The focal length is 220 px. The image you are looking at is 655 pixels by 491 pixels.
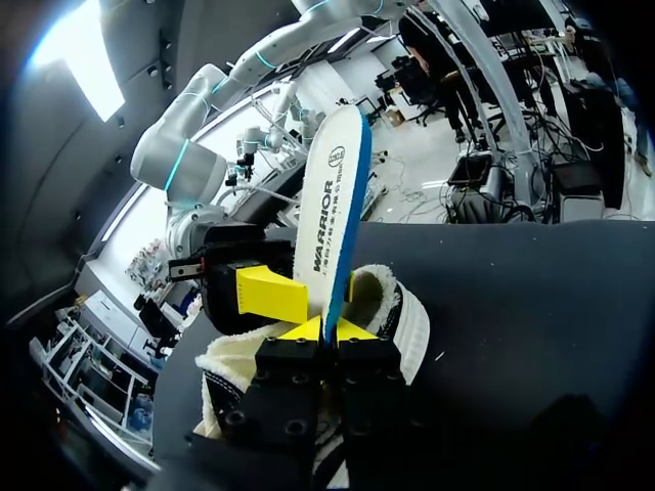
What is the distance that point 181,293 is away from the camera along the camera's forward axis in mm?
3494

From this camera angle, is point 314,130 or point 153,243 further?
point 153,243

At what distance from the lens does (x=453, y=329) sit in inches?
4.91

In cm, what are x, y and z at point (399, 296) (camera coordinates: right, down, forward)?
(4.1, 3.3, 12.0)

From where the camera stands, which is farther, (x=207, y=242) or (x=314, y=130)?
(x=314, y=130)

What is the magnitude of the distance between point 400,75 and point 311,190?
341.8 centimetres

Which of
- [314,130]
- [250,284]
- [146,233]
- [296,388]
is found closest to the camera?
[296,388]

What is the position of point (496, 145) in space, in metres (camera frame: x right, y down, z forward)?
(0.891, -0.506, 0.812)

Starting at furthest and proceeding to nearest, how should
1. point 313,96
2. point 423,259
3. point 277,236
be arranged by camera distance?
point 313,96
point 277,236
point 423,259

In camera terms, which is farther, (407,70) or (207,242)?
(407,70)

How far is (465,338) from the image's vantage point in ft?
0.375

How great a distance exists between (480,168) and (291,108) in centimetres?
137.5

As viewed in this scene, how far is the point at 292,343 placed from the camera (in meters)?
0.081

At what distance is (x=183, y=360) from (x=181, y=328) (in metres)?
1.046

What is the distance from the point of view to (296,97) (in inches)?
50.34

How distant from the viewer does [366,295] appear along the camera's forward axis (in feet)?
0.475

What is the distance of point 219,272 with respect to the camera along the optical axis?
0.149m

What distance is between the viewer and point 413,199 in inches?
65.37

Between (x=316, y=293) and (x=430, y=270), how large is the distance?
0.387 feet

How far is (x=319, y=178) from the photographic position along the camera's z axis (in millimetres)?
110

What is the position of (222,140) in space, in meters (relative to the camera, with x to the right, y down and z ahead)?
(-2.412, -2.258, 4.085)

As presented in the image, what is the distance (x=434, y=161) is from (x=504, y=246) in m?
2.117

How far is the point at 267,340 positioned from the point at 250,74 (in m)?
0.625
